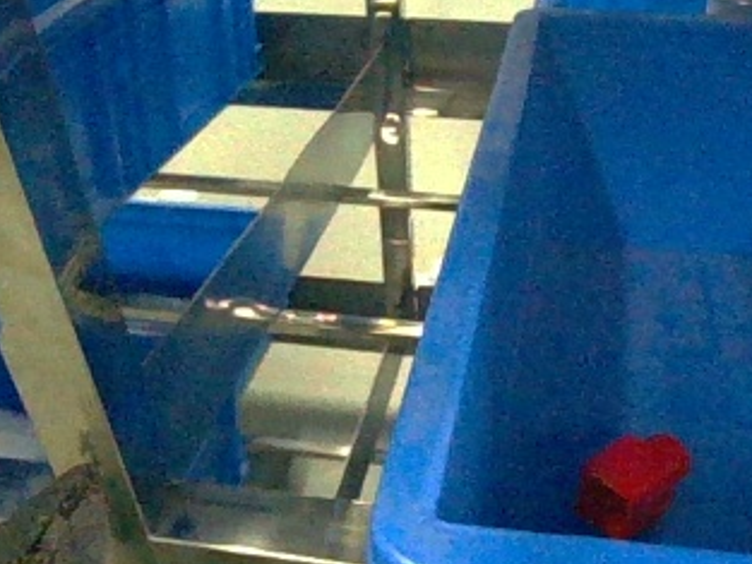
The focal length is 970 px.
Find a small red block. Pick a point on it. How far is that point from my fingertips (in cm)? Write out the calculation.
Where the fingertips would meet: pixel (501, 502), depth ~ 10.1 cm
Small red block: pixel (633, 476), depth ~ 45.6 cm
Forward = object depth - fingertip depth = 45.6 - 10.1 = 35.5 cm
Right of the fingertips ~ 9.4 cm
Down from the fingertips ~ 6.9 cm
Distance = sqrt(forward**2 + right**2 + down**2) = sqrt(35.5**2 + 9.4**2 + 6.9**2) = 37.4 cm
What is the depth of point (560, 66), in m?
0.65
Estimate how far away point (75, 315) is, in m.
0.39
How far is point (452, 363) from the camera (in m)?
0.30
